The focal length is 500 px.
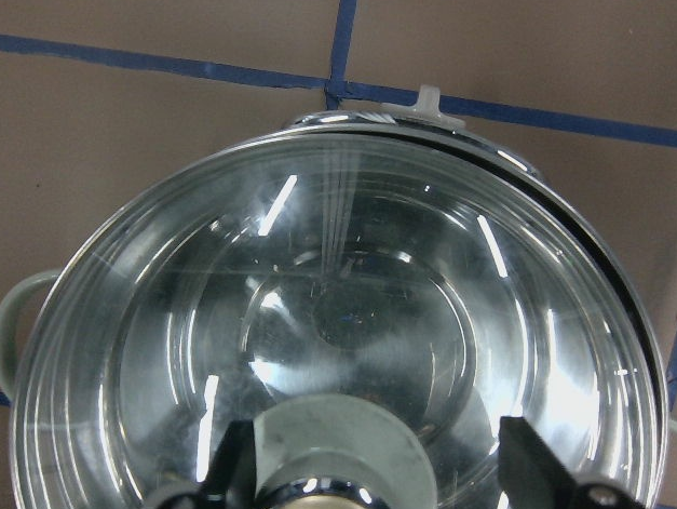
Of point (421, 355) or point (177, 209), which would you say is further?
point (421, 355)

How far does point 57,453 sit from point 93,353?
42 mm

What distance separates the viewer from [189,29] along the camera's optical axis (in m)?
0.31

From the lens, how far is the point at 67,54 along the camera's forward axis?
1.027 ft

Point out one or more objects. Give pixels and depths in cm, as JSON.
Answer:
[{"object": "knob", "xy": [337, 452], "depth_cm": 14.8}]

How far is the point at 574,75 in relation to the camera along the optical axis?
0.30 m

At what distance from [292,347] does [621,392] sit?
6.35 inches

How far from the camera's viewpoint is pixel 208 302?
0.25m

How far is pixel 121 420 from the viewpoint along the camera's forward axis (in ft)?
0.71

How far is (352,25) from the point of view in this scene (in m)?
0.30

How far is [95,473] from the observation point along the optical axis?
0.689ft

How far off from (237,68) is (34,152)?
144mm

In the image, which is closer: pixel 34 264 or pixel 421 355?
pixel 421 355

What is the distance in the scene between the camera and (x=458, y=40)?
0.976 feet

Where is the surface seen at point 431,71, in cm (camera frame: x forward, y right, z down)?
(30.1, 5.6, -10.9)

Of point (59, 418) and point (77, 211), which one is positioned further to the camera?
point (77, 211)

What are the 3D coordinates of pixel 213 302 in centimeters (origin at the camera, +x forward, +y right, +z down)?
(25.6, -6.4, 2.4)
